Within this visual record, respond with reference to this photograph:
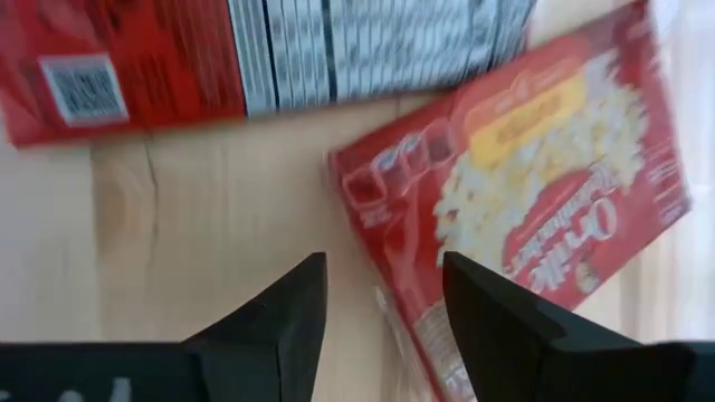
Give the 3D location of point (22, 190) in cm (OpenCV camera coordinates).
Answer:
(-8.1, -0.3, 8.8)

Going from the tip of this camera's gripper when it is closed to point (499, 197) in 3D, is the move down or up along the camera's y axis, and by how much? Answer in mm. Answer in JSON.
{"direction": "up", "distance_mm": 20}

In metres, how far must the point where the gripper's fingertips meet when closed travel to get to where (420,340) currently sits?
0.030

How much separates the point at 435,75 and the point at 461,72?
0.012m

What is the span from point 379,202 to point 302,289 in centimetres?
3.9

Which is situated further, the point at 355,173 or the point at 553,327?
the point at 355,173

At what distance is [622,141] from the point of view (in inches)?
5.88

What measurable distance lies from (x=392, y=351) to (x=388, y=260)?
4.1 centimetres

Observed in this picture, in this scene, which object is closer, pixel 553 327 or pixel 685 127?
pixel 553 327

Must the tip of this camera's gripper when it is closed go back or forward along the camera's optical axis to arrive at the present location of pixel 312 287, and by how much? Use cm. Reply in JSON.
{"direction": "back", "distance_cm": 2.7}

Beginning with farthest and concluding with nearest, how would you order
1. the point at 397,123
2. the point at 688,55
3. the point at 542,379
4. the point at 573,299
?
the point at 688,55
the point at 573,299
the point at 397,123
the point at 542,379

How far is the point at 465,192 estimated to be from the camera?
0.119m

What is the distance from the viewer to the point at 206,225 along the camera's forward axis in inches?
4.10

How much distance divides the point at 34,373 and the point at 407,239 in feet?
0.296

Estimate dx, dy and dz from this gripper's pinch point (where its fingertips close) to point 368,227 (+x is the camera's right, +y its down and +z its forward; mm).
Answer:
(-7, -11, -3)

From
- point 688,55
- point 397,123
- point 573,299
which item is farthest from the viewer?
point 688,55

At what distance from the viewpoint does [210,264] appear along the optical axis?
10.5 centimetres

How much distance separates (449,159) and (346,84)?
0.131 feet

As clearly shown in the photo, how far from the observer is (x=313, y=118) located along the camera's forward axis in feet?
0.377

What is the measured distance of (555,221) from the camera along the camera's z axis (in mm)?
137

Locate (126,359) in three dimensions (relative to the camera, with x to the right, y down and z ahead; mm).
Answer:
(-22, 15, 34)

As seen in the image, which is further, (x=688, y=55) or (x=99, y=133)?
(x=688, y=55)

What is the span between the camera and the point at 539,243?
5.30 inches

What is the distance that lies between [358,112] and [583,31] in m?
0.095

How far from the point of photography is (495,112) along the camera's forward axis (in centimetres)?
12.2

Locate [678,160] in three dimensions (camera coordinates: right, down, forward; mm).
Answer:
(148, -19, 164)

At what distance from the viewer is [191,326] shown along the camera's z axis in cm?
10.4
